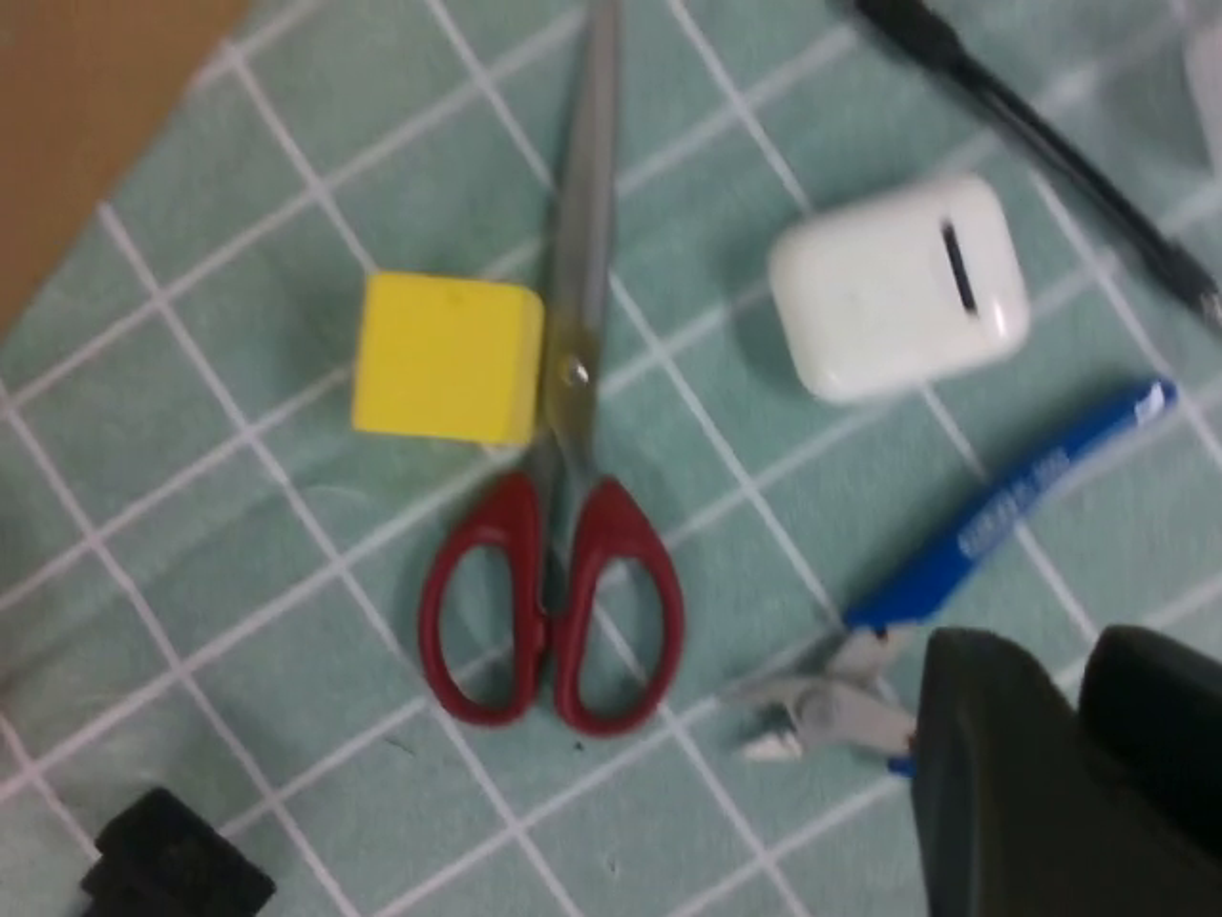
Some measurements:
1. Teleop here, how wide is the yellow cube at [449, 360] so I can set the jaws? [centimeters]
Approximately 3.9 centimeters.
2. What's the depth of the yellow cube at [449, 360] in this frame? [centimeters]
About 24.8 centimeters from the camera.
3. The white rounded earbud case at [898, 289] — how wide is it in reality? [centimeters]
My estimate is 5.1 centimeters.
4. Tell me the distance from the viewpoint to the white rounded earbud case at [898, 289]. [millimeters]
I'd say 254 millimeters.
